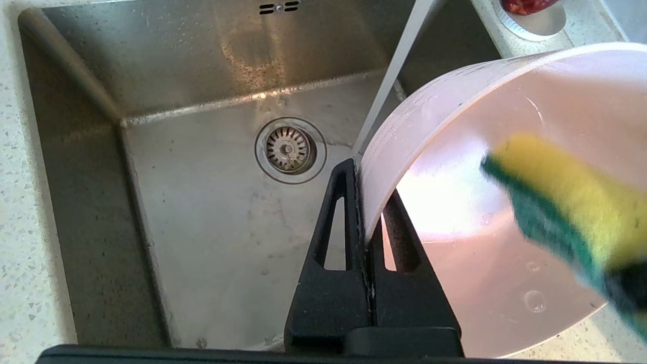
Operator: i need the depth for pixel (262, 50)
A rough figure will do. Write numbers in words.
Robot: forty-five centimetres
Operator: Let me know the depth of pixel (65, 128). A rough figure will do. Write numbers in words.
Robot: thirty-one centimetres
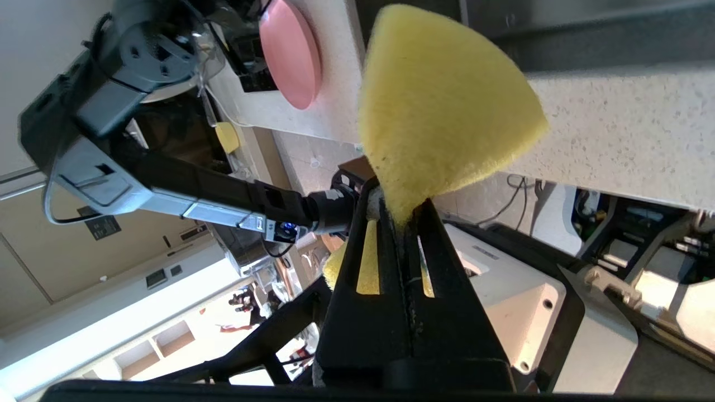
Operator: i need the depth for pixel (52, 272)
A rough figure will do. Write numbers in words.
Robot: two hundred eighty-eight centimetres
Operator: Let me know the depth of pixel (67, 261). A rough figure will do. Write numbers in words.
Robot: two hundred ninety-three centimetres
